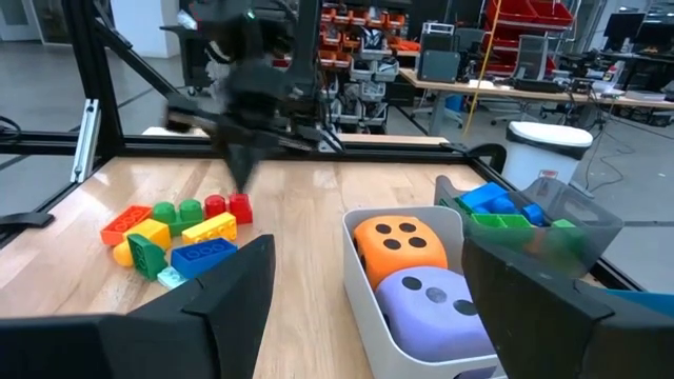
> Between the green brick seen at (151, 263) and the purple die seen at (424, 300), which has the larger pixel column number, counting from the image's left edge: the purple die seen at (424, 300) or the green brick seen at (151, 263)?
the purple die
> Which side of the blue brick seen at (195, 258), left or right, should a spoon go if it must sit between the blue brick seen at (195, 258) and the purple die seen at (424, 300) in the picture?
right
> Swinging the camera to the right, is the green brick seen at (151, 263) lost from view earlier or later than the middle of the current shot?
earlier
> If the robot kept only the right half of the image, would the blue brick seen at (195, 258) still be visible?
no
